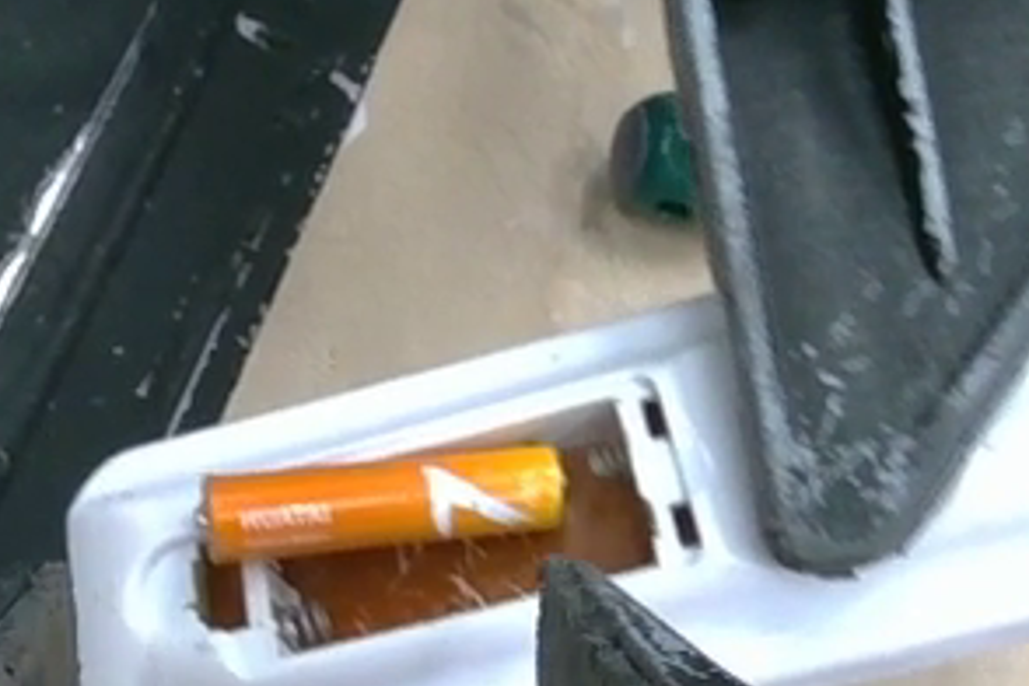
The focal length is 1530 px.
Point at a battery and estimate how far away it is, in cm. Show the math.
Position in the image: (488, 491)
Edges: (203, 522), (565, 484)
Apparent size = √((565 − 203)² + (522 − 484)²) = 364 px
Actual size ≈ 4.3 cm
Distance = focal length × actual size ÷ apparent size = 1530 × 4.3 ÷ 364 = 18.1 cm
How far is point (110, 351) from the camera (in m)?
0.37
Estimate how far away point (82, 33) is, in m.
0.40
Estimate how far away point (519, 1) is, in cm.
42.0
